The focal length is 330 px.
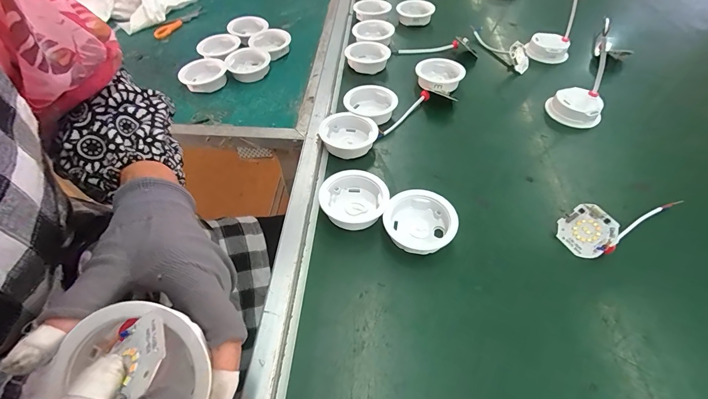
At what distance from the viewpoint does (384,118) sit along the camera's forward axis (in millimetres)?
449

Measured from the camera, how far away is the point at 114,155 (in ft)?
0.86

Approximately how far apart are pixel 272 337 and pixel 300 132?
283 millimetres

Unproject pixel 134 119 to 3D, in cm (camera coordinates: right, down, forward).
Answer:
(-19.0, -6.9, 28.9)

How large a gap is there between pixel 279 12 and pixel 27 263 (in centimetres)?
68.7

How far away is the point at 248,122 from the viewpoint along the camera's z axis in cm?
48.2

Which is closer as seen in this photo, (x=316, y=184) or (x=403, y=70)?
(x=316, y=184)

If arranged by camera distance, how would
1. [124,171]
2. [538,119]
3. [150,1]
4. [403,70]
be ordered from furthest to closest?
1. [150,1]
2. [403,70]
3. [538,119]
4. [124,171]

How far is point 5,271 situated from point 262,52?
1.548 ft

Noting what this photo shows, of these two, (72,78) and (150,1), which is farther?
(150,1)

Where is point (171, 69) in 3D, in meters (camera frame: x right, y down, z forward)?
(-0.331, -0.236, 0.605)

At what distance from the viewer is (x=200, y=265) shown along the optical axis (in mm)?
196

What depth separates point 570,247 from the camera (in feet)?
1.12

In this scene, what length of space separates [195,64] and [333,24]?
0.28 metres

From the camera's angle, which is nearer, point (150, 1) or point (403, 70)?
point (403, 70)

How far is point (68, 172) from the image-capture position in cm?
27.6

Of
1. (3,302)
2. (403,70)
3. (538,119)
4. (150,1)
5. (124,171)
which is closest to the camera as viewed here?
(3,302)

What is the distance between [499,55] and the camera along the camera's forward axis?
0.59m

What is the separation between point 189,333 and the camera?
0.16 metres

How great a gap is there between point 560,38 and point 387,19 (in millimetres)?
309

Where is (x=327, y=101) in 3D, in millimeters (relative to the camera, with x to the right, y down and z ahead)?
(-39, -143, 486)

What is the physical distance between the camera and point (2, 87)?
0.21 metres

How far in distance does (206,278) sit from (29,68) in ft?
0.66
